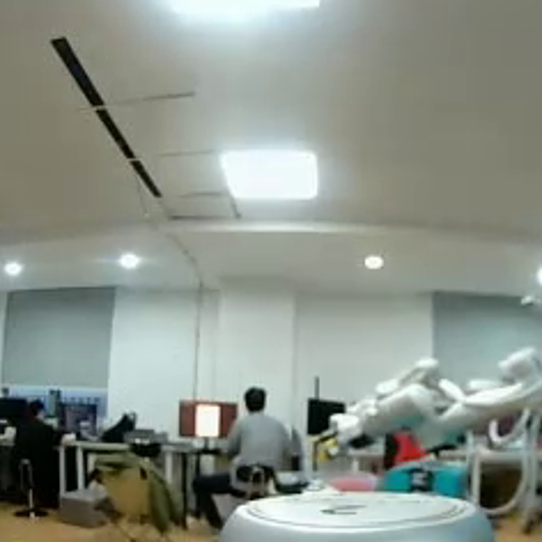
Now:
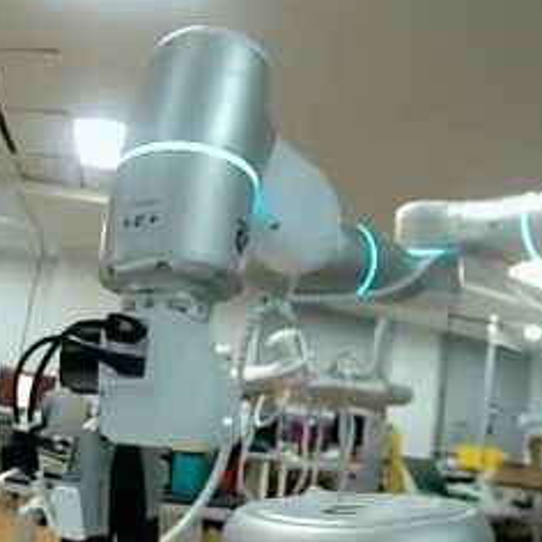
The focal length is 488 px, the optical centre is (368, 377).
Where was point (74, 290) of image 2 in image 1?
[246, 317]
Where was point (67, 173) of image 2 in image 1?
[220, 207]
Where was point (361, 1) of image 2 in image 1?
[503, 1]
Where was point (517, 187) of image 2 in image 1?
out of view
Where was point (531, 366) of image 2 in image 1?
out of view
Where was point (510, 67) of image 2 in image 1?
out of view
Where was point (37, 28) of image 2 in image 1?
[164, 76]
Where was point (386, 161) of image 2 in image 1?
out of view
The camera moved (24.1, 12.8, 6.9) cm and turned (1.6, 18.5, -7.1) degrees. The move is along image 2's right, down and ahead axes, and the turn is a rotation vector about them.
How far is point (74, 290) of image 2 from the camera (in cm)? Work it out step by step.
In image 1: (246, 317)
Lens distortion: too large to triangulate
Depth by eye: about 398.9 cm
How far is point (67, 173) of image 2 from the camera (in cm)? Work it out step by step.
In image 1: (220, 207)
Lens distortion: too large to triangulate
Depth by eye: about 292.7 cm
